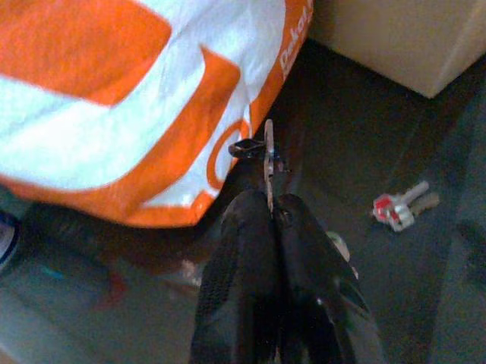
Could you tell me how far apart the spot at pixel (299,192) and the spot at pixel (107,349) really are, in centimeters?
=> about 18.8 cm
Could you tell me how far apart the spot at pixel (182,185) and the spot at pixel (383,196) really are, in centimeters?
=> about 15.5 cm
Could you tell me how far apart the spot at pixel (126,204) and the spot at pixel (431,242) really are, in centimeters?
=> about 21.0 cm
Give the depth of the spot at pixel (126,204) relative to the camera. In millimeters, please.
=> about 186 mm
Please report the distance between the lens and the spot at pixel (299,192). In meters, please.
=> about 0.256 m
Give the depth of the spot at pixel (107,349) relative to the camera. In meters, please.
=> about 0.225 m
